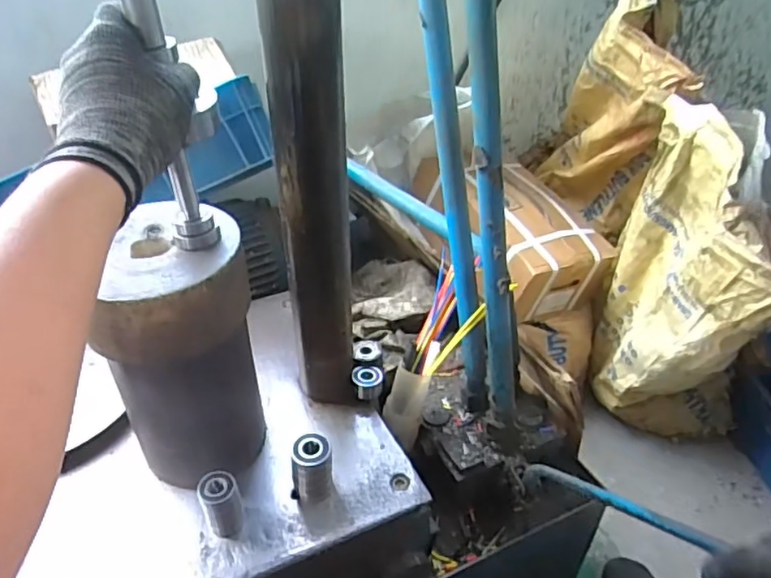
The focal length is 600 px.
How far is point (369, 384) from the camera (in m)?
0.682
